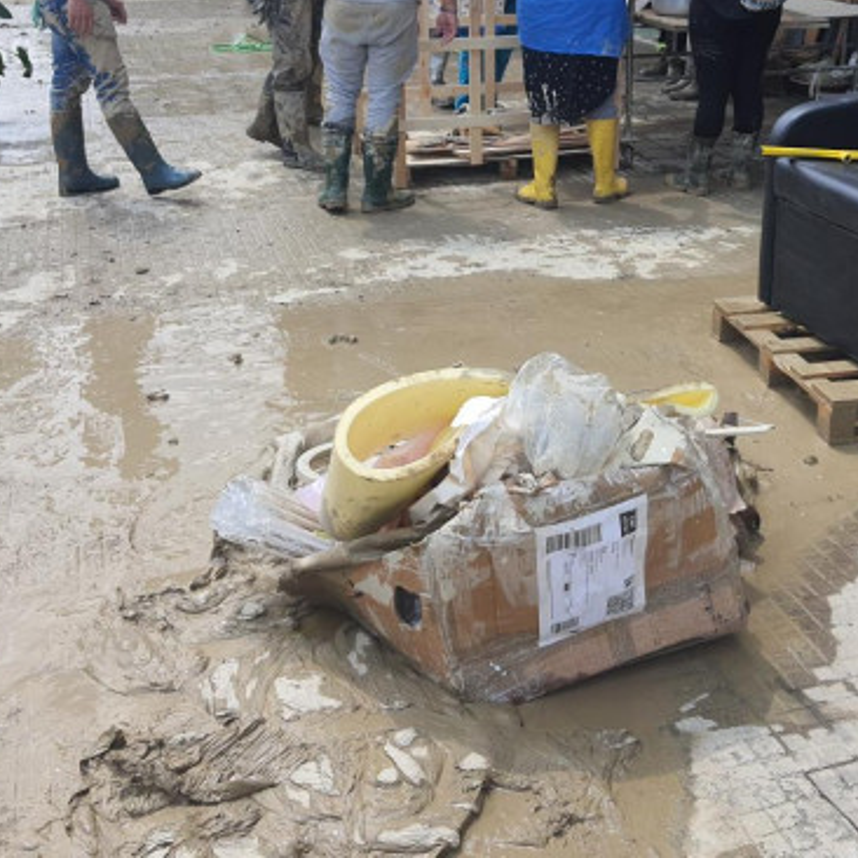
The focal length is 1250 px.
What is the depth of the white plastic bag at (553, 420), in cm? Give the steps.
Endpoints: (468, 426), (630, 426)
Actual span: about 31.7 cm
Span in the image = 630 - 468 = 162 px
Depth = focal length * actual span / span in the image = 1250 * 31.7 / 162 = 244.6 cm
